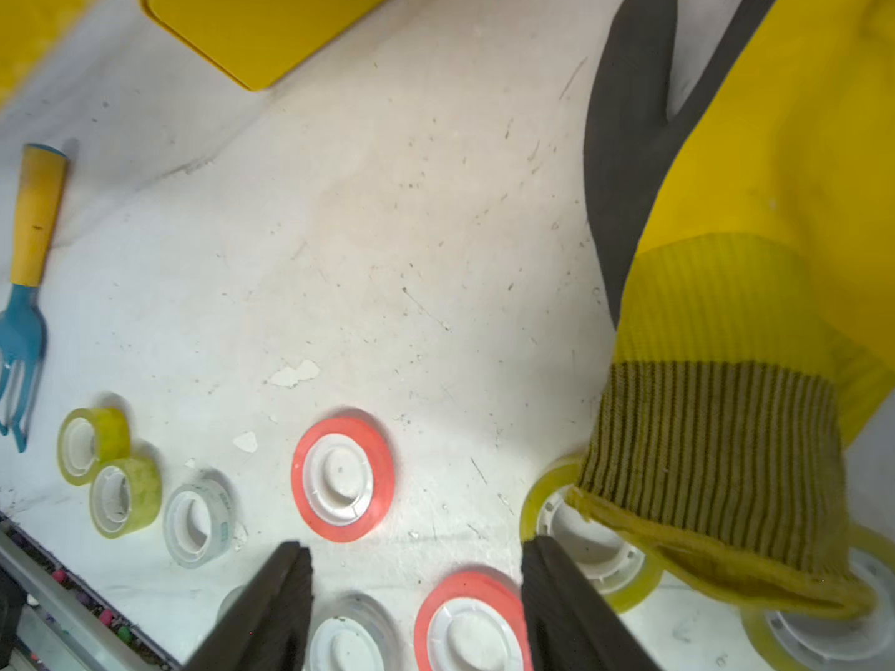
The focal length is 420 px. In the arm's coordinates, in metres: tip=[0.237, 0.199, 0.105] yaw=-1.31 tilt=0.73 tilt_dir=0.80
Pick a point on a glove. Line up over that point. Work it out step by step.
Glove: pixel (804, 216)
Where the gripper would land: (504, 481)
Gap right in the picture ≈ 0.094 m
Gap up in the picture ≈ 0.081 m
Picture right, in the arm's axes = (cos(yaw), sin(yaw)) = (cos(-1.31), sin(-1.31)) = (0.258, -0.966)
Picture up, in the arm's axes = (-sin(yaw), cos(yaw)) = (0.966, 0.258)
Move = gap right × picture right + gap up × picture up = 0.094 × (0.258, -0.966) + 0.081 × (0.966, 0.258) = (0.102, -0.070) m
New position = tip + move = (0.237, 0.199) + (0.102, -0.070) = (0.339, 0.129) m
Length of the move = √(0.102² + (-0.070)²) = 0.124 m
Already lined up (within 0.02 m)? 0.124 ≥ 0.02, so no
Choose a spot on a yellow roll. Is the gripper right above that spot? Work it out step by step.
Yellow roll: pixel (633, 570)
Where the gripper would land: (504, 481)
Gap right in the picture ≈ 0.047 m
Gap up in the picture ≈ -0.020 m
Picture right, in the arm's axes = (cos(yaw), sin(yaw)) = (cos(-1.31), sin(-1.31)) = (0.258, -0.966)
Picture up, in the arm's axes = (-sin(yaw), cos(yaw)) = (0.966, 0.258)
Move = gap right × picture right + gap up × picture up = 0.047 × (0.258, -0.966) + (-0.020) × (0.966, 0.258) = (-0.007, -0.051) m
New position = tip + move = (0.237, 0.199) + (-0.007, -0.051) = (0.230, 0.148) m
Length of the move = √((-0.007)² + (-0.051)²) = 0.051 m
Lined up (within 0.02 m)? 0.051 ≥ 0.02, so no
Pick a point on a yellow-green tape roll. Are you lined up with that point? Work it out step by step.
Yellow-green tape roll: pixel (92, 437)
Where the gripper would land: (504, 481)
Gap right in the picture ≈ -0.276 m
Gap up in the picture ≈ 0.002 m
Picture right, in the arm's axes = (cos(yaw), sin(yaw)) = (cos(-1.31), sin(-1.31)) = (0.258, -0.966)
Picture up, in the arm's axes = (-sin(yaw), cos(yaw)) = (0.966, 0.258)
Move = gap right × picture right + gap up × picture up = -0.276 × (0.258, -0.966) + 0.002 × (0.966, 0.258) = (-0.069, 0.267) m
New position = tip + move = (0.237, 0.199) + (-0.069, 0.267) = (0.168, 0.466) m
Length of the move = √((-0.069)² + 0.267²) = 0.276 m
Lined up (within 0.02 m)? 0.276 ≥ 0.02, so no
